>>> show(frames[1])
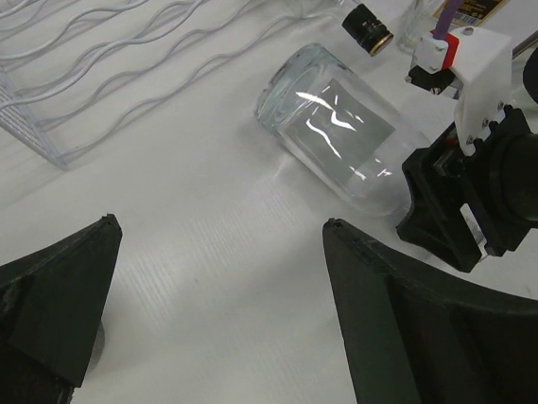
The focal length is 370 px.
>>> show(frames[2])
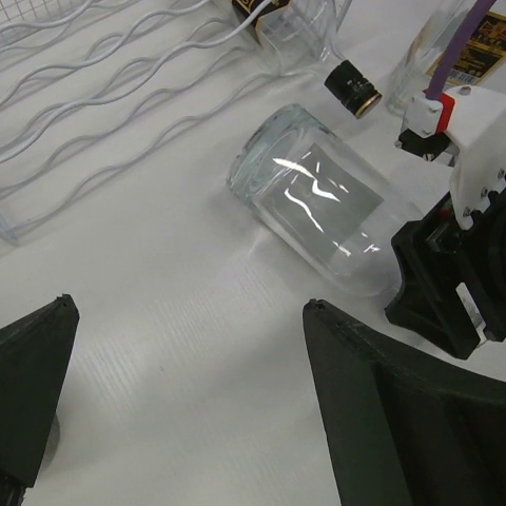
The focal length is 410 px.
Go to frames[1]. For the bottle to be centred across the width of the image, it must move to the left.
